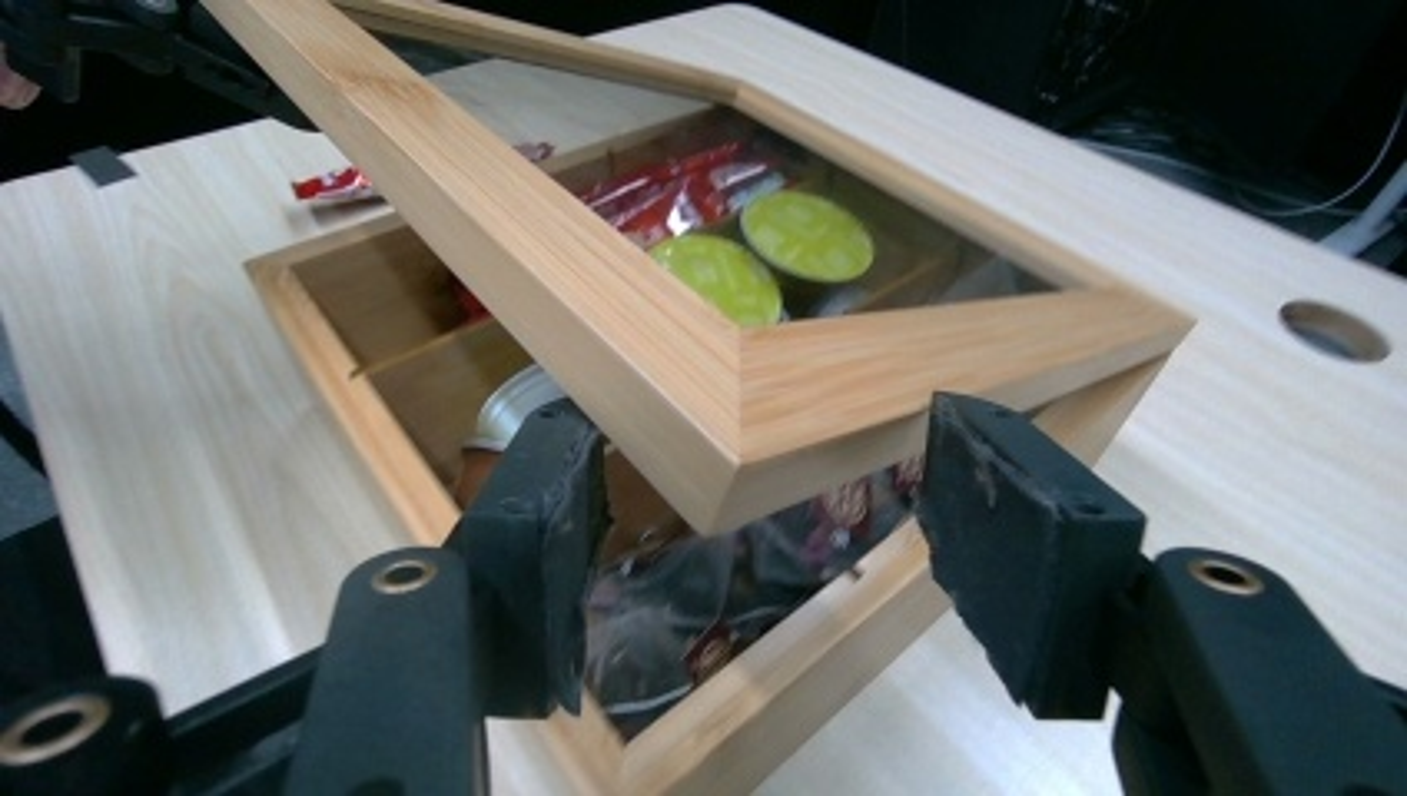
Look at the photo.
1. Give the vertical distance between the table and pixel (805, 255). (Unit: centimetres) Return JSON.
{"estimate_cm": 7.5}
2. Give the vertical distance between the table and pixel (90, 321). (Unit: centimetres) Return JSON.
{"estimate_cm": 0.0}
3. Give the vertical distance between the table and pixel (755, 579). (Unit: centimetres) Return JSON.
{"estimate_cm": 3.8}
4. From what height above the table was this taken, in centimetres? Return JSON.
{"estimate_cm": 23.0}
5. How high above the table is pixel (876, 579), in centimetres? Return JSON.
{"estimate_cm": 7.6}
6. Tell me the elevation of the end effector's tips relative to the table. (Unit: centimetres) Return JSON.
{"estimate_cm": 14.5}
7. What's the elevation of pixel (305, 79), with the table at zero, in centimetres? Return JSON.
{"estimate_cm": 15.7}
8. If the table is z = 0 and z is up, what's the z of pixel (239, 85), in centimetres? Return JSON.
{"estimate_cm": 13.7}
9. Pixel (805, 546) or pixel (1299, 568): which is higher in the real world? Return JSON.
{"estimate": "pixel (805, 546)"}
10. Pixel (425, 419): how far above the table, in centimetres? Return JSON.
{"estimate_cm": 5.1}
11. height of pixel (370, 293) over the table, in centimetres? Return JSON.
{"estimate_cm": 5.2}
